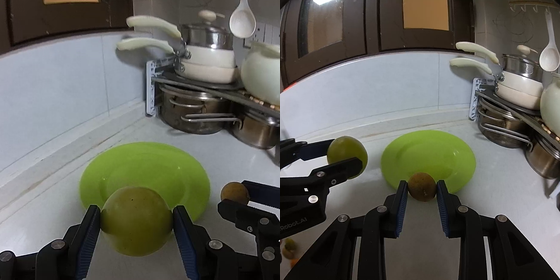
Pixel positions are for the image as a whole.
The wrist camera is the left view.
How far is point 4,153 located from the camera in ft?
0.869

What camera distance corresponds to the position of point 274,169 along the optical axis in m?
0.347

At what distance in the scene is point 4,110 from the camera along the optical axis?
0.245 m

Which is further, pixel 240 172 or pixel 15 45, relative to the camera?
pixel 240 172

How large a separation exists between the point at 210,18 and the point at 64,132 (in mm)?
442

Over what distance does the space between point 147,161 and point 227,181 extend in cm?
16.6

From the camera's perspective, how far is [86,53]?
13.37 inches

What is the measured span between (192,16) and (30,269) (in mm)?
606

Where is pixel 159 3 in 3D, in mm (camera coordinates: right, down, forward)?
(58, -397, 428)

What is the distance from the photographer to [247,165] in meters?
0.363

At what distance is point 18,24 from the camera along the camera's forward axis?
0.251 meters

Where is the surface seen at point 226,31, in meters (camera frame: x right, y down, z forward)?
(0.210, -0.275, 0.364)

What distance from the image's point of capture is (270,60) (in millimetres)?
278

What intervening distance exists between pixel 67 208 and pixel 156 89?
0.381 m

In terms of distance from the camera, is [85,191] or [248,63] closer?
[85,191]

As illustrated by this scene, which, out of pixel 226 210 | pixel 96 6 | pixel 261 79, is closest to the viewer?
pixel 226 210

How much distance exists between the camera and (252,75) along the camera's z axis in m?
0.322
